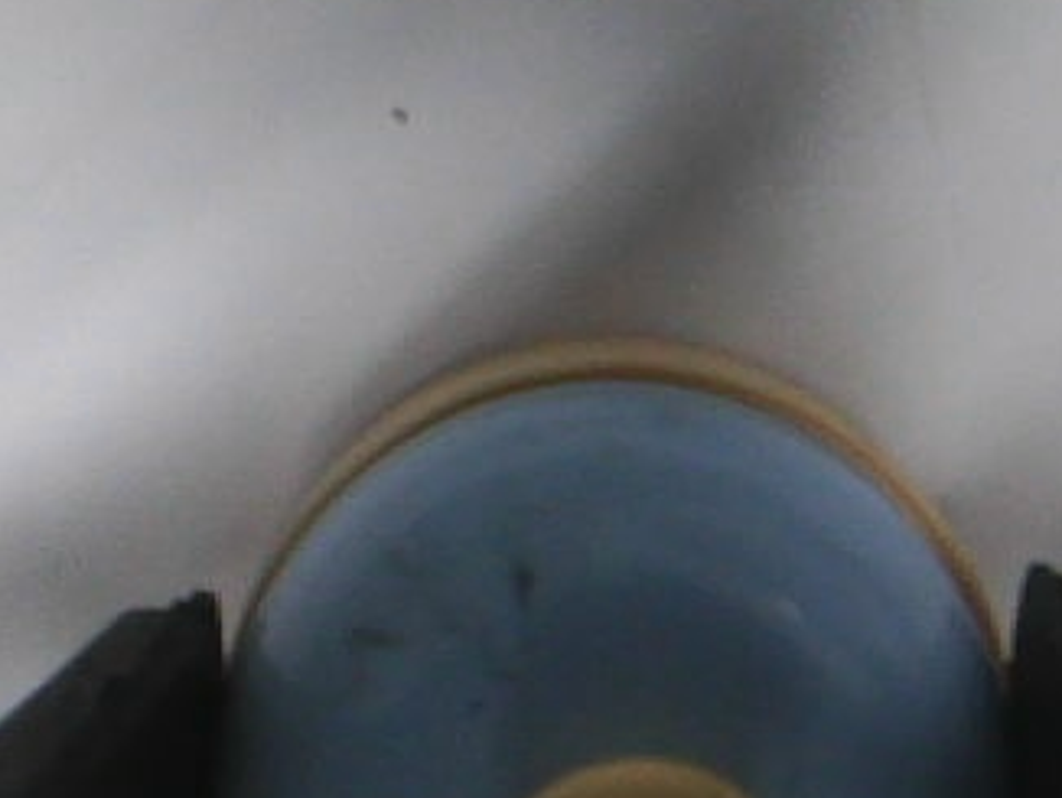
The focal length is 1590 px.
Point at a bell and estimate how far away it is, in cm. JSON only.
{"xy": [614, 793], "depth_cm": 9.7}
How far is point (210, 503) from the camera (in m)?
0.135
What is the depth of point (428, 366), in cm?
13.6
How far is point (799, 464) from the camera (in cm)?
10.9
